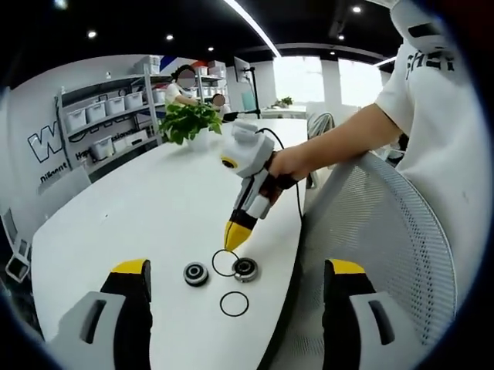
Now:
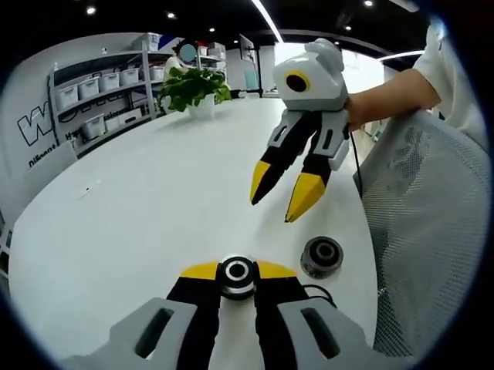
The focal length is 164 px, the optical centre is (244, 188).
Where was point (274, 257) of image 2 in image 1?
[219, 267]
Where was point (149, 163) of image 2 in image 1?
[153, 197]
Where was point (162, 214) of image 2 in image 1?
[162, 238]
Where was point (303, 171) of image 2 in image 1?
[231, 220]
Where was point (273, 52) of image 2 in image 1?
[272, 67]
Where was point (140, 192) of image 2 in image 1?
[147, 222]
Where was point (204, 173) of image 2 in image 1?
[191, 209]
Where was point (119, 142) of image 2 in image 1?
[127, 170]
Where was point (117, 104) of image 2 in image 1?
[124, 125]
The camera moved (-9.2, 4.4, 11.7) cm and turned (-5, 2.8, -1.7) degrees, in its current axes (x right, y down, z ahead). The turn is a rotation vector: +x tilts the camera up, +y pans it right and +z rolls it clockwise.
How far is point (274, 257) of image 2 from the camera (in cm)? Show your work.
Match in image 1: (219, 267)
Lens distortion: too large to triangulate
Depth ≈ 15.6 cm
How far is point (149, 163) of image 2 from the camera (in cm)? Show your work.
Match in image 1: (153, 197)
Lens distortion: too large to triangulate
Depth ≈ 37.0 cm
